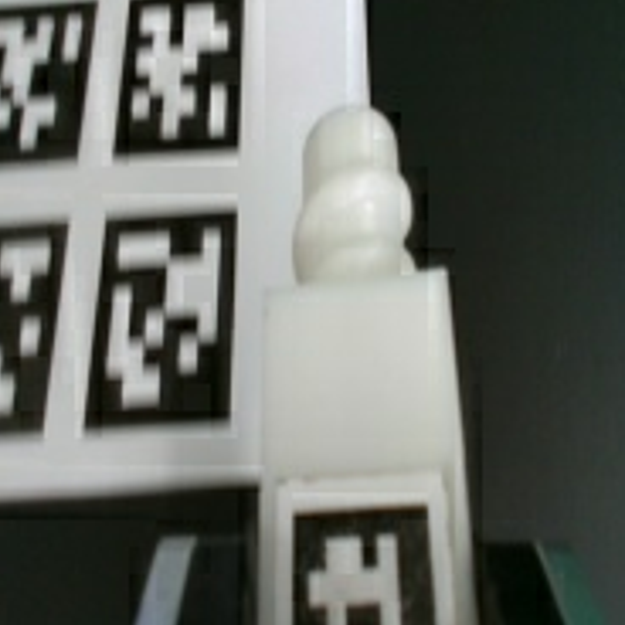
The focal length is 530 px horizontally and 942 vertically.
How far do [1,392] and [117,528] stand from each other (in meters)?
0.050

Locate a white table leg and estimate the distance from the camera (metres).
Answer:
[365, 399], 0.081 metres

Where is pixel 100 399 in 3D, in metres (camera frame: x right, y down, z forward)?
(-0.070, 0.016, 0.179)

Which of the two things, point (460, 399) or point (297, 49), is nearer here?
point (460, 399)

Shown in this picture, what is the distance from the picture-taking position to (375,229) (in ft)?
0.297

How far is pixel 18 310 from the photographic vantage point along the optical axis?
0.189 metres

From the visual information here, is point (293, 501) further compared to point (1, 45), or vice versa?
point (1, 45)

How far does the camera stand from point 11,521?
0.170 metres

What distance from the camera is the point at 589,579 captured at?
0.157 meters

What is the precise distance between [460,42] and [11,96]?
177 millimetres

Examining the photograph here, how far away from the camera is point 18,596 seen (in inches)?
6.47

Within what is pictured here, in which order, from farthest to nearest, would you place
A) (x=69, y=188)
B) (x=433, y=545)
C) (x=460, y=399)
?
(x=69, y=188), (x=460, y=399), (x=433, y=545)

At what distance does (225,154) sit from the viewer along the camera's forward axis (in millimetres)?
202

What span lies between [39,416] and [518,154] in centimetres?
17.3

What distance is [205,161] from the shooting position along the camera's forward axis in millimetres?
201

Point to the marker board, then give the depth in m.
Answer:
(110, 229), 0.196 m

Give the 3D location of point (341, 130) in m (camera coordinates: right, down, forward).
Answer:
(0.005, -0.019, 0.097)

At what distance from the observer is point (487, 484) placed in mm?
165

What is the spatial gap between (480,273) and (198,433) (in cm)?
9.9
